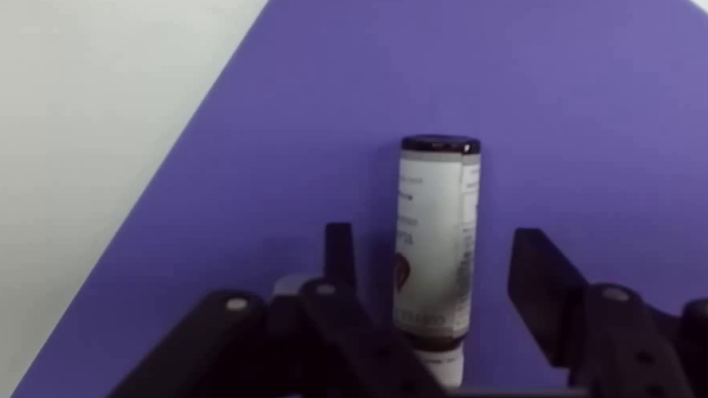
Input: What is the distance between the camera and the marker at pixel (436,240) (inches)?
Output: 7.0 inches.
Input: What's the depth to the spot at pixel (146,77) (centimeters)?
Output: 18.9 centimeters.
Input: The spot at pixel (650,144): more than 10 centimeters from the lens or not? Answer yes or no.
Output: Yes.
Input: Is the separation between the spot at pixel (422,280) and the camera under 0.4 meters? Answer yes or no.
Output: Yes.
